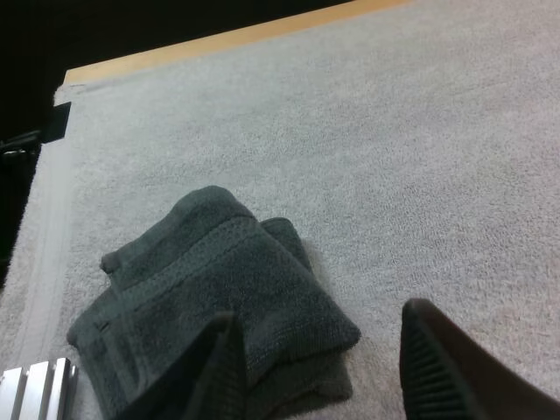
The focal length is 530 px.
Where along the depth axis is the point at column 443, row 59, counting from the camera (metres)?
Approximately 0.528 m

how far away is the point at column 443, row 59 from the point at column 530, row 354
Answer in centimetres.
Approximately 32.2 cm

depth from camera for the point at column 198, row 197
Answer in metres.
Approximately 0.379 m

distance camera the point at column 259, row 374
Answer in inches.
Approximately 11.5 in

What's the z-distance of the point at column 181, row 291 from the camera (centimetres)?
Approximately 33.7 cm

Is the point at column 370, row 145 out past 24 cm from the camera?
Yes

